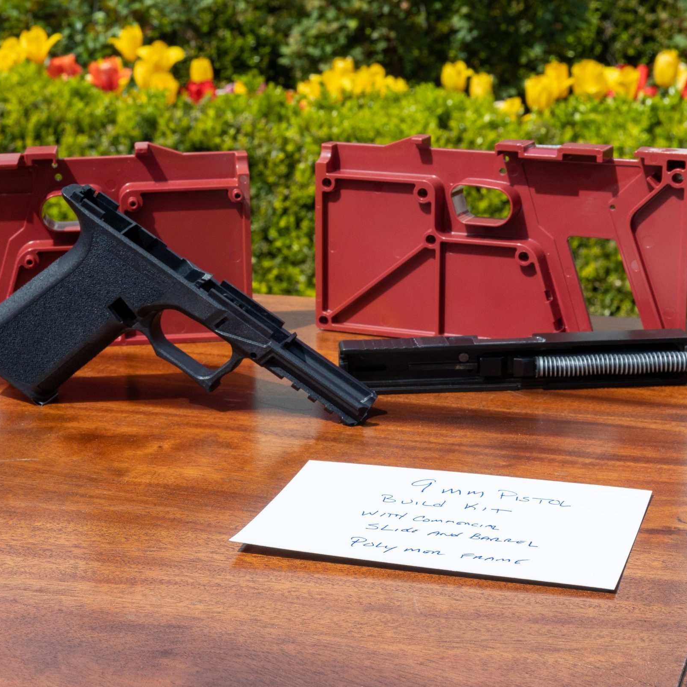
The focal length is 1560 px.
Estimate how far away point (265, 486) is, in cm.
67.1
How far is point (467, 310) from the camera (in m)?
0.829
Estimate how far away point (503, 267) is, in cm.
81.2
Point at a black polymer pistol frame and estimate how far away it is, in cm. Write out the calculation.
Location: (139, 301)
Edges: (15, 292), (373, 394)
Size in the image = √((373 − 15)² + (394 − 292)²) = 372 px
True size ≈ 17.7 cm
Distance from the camera = focal length × true size / size in the image = 1560 × 17.7 / 372 = 74.2 cm
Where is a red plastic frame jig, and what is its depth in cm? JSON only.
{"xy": [38, 239], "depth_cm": 83.4}
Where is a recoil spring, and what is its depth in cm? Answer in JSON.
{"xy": [613, 363], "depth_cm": 75.8}
